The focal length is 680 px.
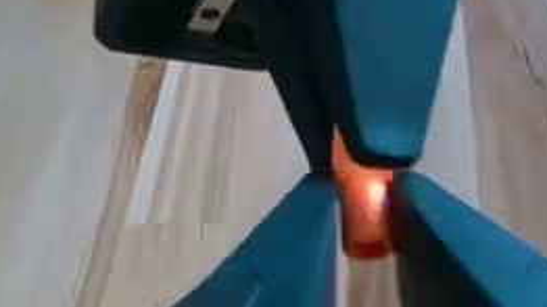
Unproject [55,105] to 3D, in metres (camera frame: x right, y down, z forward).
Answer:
(-0.098, -0.022, 0.309)

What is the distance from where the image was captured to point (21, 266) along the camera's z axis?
263 millimetres

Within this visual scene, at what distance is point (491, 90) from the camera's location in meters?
0.249

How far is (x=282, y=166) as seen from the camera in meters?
0.256

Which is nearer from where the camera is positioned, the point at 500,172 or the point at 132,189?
the point at 500,172

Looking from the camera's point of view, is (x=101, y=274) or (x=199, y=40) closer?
(x=199, y=40)

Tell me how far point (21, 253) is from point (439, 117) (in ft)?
0.544

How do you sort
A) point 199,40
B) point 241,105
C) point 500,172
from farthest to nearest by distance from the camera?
point 241,105 > point 500,172 > point 199,40

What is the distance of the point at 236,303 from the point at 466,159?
0.604 feet

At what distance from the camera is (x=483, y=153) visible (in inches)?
9.26

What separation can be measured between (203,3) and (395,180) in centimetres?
8.0

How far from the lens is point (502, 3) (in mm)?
272

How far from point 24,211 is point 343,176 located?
201mm

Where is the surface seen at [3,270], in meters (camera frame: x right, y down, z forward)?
(-0.101, 0.043, 0.264)

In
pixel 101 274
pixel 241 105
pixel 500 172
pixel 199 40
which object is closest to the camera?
pixel 199 40

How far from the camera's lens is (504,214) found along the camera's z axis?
0.221 meters

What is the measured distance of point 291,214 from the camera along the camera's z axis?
0.290 ft

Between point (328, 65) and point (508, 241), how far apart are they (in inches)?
1.84

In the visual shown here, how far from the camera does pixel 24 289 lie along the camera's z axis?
0.256 m

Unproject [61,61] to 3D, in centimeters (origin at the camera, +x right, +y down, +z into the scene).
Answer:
(-10.1, -4.5, 32.6)

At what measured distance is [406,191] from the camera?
0.098 meters

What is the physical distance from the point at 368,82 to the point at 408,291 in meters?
0.035
